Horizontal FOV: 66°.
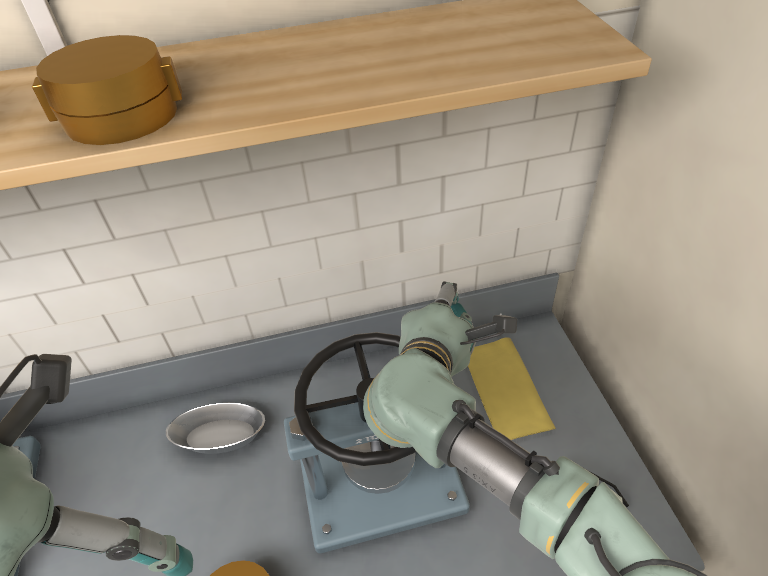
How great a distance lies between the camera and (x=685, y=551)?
929 mm

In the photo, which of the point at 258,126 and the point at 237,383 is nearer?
the point at 258,126

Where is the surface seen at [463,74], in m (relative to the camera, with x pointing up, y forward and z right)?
(0.225, 0.627, 0.084)

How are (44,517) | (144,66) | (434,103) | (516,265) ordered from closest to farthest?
(44,517), (144,66), (434,103), (516,265)

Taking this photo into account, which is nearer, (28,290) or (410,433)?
(410,433)

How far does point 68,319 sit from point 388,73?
2.300 ft

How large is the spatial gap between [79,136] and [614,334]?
3.092 feet

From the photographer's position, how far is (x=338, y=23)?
0.736 m

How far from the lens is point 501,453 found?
1.657ft

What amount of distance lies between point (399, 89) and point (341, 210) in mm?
380

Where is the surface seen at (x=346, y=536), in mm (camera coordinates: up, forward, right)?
(-395, 944, -60)

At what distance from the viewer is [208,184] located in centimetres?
88.0

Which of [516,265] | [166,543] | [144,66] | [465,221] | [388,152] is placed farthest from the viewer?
[516,265]

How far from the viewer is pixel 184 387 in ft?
3.826

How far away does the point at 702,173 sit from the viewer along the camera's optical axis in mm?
795

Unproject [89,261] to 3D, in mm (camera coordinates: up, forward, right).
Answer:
(41, 923, -458)

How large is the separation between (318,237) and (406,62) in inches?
16.05

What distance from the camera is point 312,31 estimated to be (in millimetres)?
723

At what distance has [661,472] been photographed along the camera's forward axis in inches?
41.70

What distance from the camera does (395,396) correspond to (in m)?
0.553

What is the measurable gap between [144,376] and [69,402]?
149 mm

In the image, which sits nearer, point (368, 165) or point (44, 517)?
point (44, 517)

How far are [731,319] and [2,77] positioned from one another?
3.138 feet
